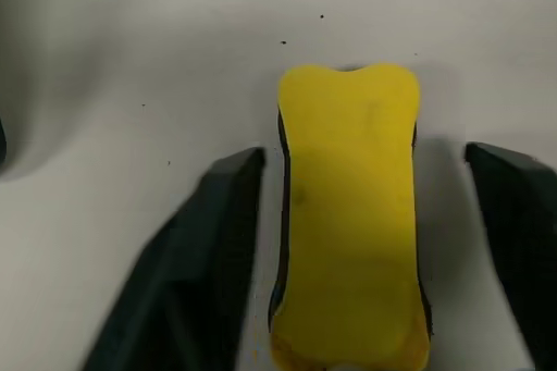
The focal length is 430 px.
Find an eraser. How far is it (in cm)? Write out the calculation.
Location: (349, 215)
Edge pixels: (283, 220), (416, 220)
Apparent size = 416 − 283 = 133 px
Real size ≈ 2.8 cm
Distance from the camera = focal length × real size ÷ apparent size = 430 × 2.8 ÷ 133 = 9.1 cm
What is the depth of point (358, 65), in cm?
12.3
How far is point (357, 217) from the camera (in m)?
0.087
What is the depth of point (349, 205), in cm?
8.8
